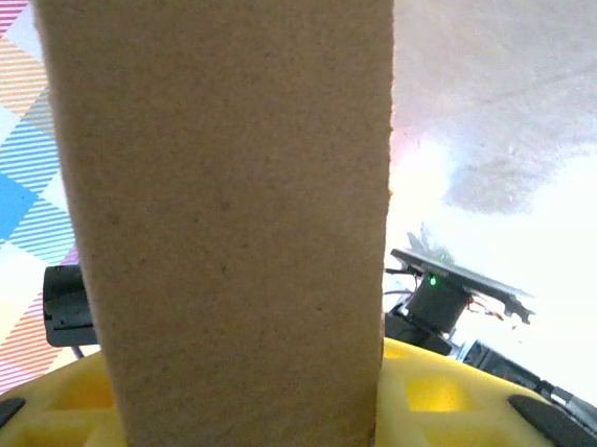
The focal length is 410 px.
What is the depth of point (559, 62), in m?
0.128
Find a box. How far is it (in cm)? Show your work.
Location: (232, 175)
Edges: (67, 196), (388, 196)
Apparent span = 388 − 67 = 321 px
True span ≈ 4.3 cm
Depth = focal length × true span / apparent span = 410 × 4.3 / 321 = 5.5 cm
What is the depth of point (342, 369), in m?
0.064
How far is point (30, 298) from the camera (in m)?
0.673
